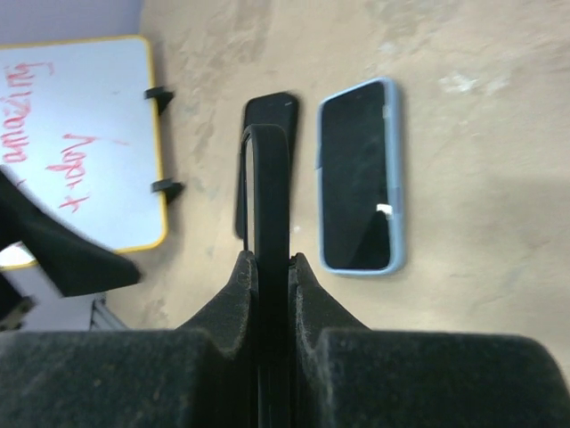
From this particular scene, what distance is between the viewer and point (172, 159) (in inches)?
22.28

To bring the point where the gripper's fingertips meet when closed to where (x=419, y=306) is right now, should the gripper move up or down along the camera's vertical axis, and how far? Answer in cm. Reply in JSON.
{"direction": "down", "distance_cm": 4.8}

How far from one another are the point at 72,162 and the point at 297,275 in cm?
51.8

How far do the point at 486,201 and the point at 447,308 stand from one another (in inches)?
2.96

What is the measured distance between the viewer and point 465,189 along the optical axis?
10.13 inches

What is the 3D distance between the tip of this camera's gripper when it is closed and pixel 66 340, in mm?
117

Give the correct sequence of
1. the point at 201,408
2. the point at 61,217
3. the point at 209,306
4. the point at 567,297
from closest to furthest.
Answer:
the point at 201,408 → the point at 209,306 → the point at 567,297 → the point at 61,217

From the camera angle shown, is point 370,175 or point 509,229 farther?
point 370,175

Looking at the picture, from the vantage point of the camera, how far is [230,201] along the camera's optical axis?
0.45m

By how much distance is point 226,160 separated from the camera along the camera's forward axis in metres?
0.46

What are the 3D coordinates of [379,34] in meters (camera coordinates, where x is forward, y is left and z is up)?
(0.316, -0.077, 0.146)

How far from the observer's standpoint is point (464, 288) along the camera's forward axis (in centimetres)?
25.3

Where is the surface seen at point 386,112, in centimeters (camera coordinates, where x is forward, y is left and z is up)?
(29.1, -7.6, 7.5)

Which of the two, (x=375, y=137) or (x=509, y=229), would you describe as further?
(x=375, y=137)

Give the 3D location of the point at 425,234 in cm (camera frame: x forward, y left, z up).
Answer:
(27.6, -10.0, -1.4)

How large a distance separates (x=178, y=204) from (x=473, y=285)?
40.3 cm

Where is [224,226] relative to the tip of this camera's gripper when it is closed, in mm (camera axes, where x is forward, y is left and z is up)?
(307, 67, 2)

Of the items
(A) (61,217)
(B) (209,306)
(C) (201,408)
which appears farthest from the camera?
(A) (61,217)

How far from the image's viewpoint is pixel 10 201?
24.5cm

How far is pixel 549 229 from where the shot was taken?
222mm

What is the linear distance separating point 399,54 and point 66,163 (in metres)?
0.46

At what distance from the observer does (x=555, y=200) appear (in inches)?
8.68

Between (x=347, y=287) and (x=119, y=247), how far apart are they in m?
0.32

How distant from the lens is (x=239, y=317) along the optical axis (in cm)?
8.4

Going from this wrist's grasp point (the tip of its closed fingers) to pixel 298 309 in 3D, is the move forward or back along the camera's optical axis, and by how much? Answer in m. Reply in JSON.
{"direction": "back", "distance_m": 0.060}

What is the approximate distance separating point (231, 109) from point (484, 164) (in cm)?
30.3

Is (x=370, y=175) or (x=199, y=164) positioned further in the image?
(x=199, y=164)
